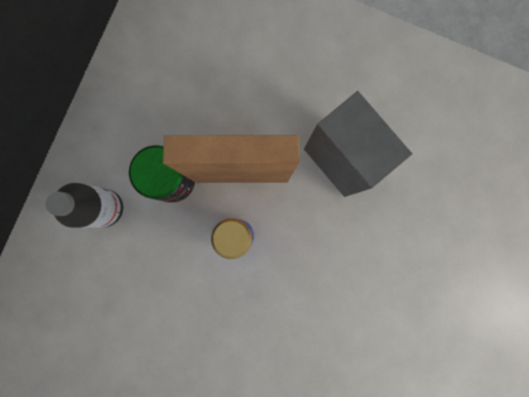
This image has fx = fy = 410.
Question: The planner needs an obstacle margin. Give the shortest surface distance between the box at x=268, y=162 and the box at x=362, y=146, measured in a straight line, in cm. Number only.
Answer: 3.5

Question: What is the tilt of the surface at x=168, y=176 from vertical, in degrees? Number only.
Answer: 90

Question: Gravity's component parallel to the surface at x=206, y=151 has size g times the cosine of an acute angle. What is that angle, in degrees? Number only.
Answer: 90

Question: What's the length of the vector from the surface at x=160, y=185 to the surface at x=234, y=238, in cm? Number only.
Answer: 12.6

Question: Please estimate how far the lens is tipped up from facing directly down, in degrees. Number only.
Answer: 3

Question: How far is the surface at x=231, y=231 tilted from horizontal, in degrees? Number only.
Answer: 0

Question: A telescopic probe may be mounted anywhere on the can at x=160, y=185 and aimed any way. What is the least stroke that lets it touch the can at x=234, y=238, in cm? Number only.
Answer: 7.5

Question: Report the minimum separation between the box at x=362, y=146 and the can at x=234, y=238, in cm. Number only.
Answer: 14.5

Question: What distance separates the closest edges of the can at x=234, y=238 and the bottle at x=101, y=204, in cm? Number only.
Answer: 16.2

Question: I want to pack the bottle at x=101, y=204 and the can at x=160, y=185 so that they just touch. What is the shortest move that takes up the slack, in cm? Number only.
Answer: 5.1

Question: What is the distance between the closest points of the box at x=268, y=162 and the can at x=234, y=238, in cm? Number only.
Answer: 5.9

